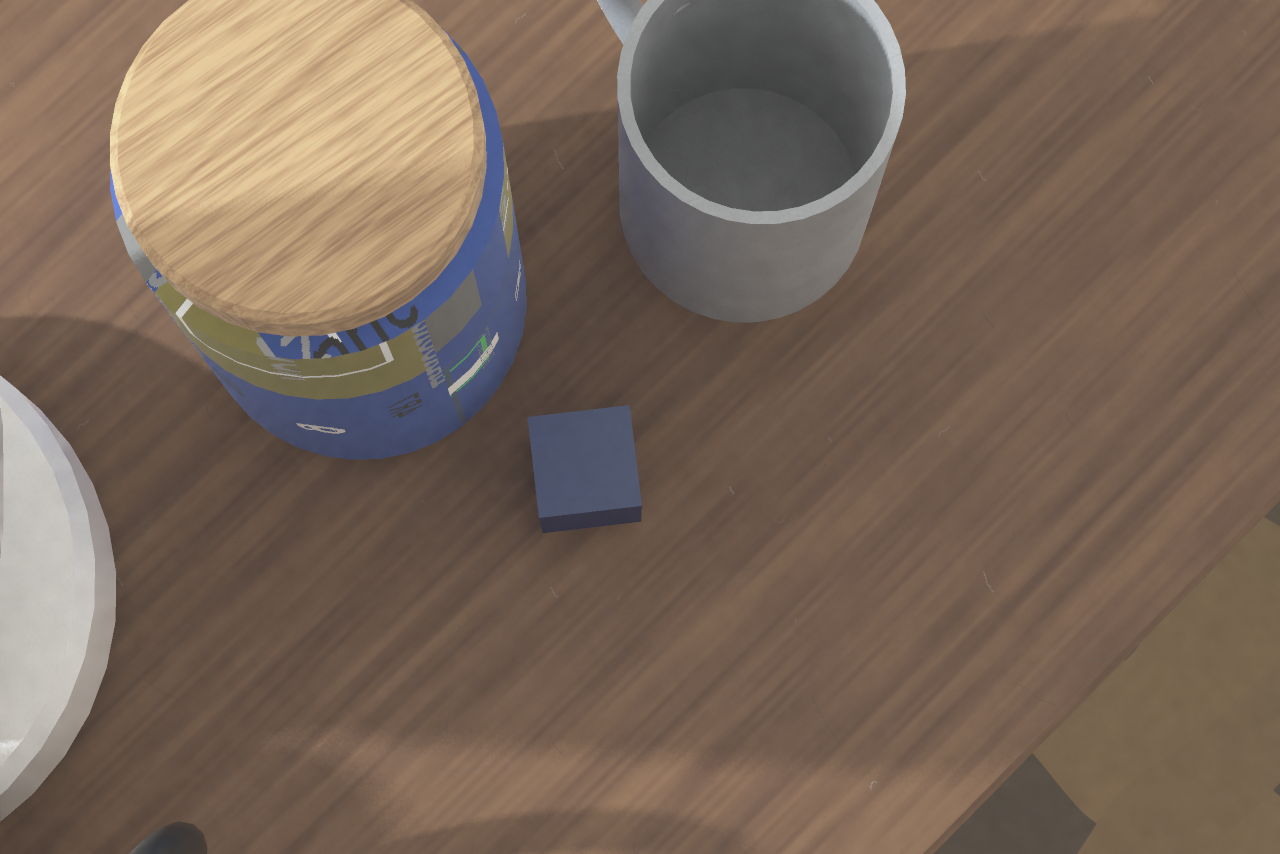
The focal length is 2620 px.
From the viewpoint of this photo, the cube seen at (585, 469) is 65.7 centimeters away.
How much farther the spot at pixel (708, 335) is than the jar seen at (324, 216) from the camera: 14.7 centimeters.
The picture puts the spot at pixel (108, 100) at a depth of 70.1 centimeters.
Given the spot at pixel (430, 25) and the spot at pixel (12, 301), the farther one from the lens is the spot at pixel (12, 301).
